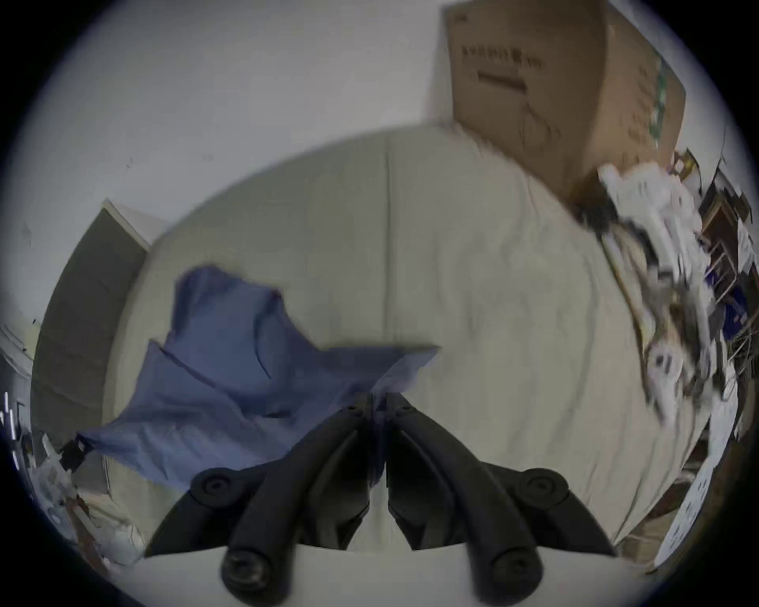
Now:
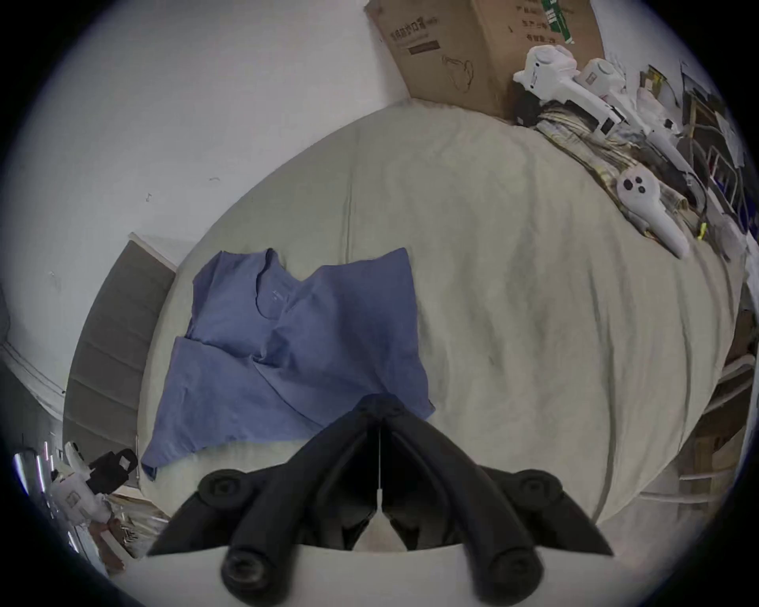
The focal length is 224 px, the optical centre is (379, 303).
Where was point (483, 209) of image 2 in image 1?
[547, 371]
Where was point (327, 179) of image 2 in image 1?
[358, 223]
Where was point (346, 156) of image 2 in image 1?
[381, 191]
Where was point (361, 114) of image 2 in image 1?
[394, 124]
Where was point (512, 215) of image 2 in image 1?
[568, 384]
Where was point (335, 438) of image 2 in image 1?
on the gripper
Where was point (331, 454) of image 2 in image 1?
on the gripper
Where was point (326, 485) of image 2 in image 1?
on the gripper
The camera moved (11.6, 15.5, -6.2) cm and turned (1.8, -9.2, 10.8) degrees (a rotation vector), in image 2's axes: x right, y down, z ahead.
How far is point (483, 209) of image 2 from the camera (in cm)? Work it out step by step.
In image 1: (547, 371)
Lens distortion: too large to triangulate
Depth ≈ 23.3 cm
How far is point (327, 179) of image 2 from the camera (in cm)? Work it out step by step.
In image 1: (358, 223)
Lens distortion: too large to triangulate
Depth ≈ 44.7 cm
